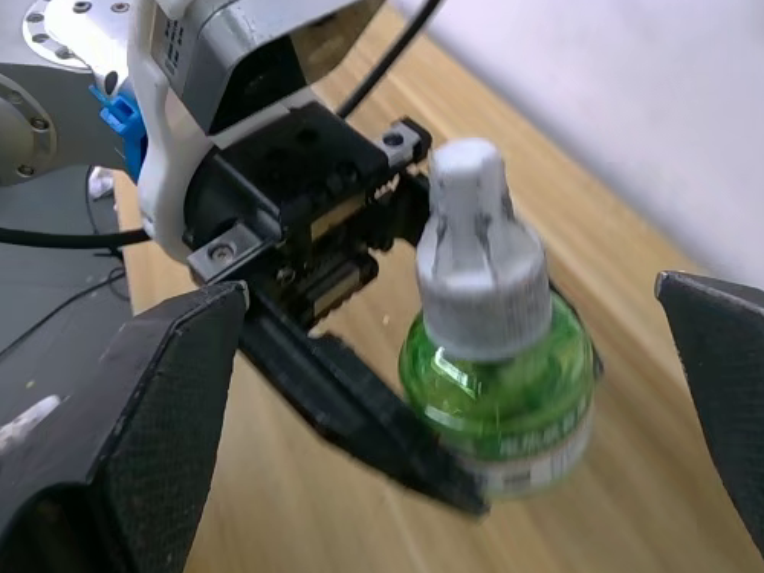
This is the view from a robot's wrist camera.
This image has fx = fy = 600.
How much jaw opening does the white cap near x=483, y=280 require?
1.1 inches
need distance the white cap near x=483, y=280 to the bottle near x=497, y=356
0.8 inches
